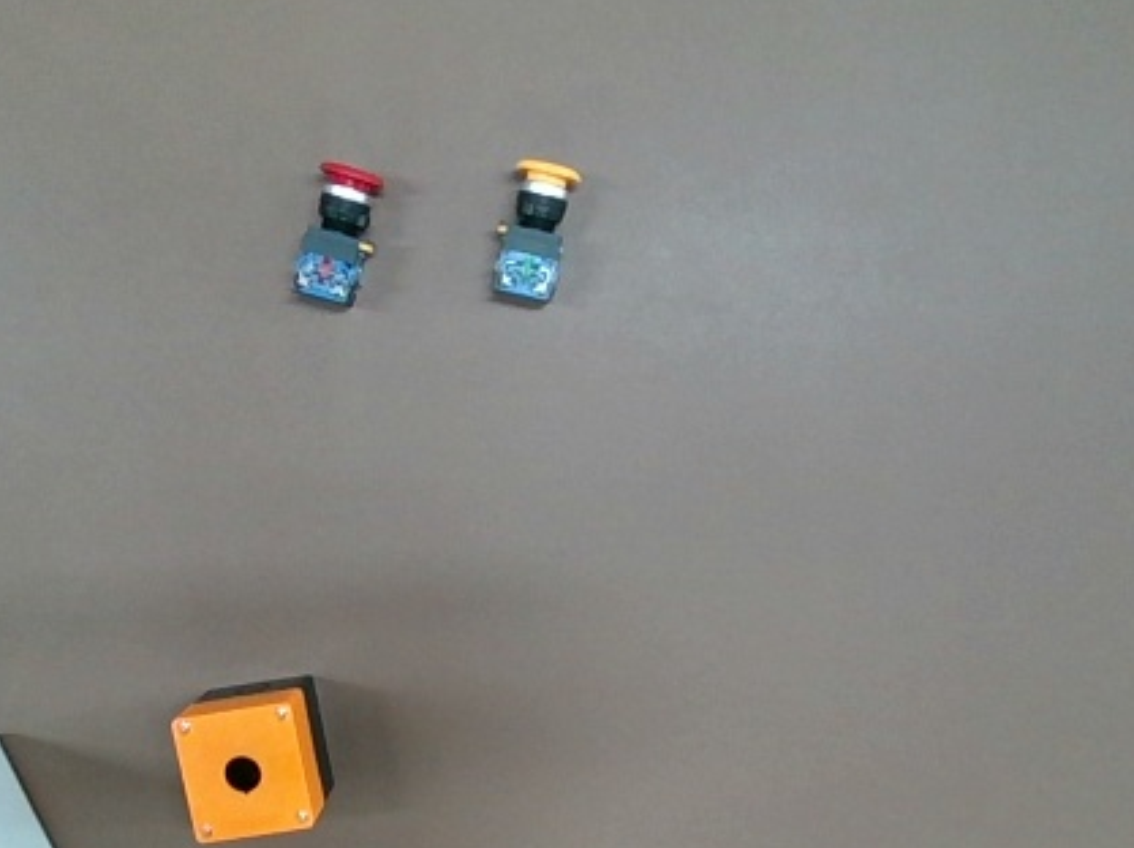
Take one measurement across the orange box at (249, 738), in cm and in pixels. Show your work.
Actual size ~ 8.9 cm
Edge pixels: (240, 685), (265, 832)
Apparent size = sqrt((265 - 240)**2 + (832 - 685)**2) = 149 px
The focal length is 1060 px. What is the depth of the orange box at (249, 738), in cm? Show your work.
Distance from the camera = focal length * actual size / apparent size = 1060 * 8.9 / 149 = 63.3 cm
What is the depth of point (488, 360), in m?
0.64
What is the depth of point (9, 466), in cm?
65.3
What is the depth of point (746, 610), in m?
0.66
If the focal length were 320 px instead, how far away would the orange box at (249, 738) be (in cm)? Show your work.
Distance from the camera = focal length * actual size / apparent size = 320 * 8.9 / 149 = 19.1 cm
